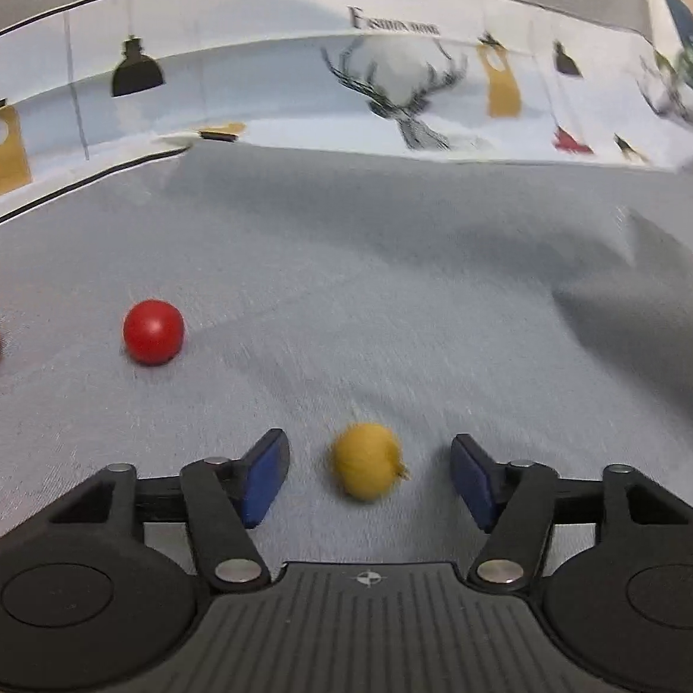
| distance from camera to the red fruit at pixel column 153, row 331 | 19 cm |
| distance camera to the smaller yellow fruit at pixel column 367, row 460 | 14 cm |
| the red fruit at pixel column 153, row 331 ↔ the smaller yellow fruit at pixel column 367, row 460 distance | 12 cm |
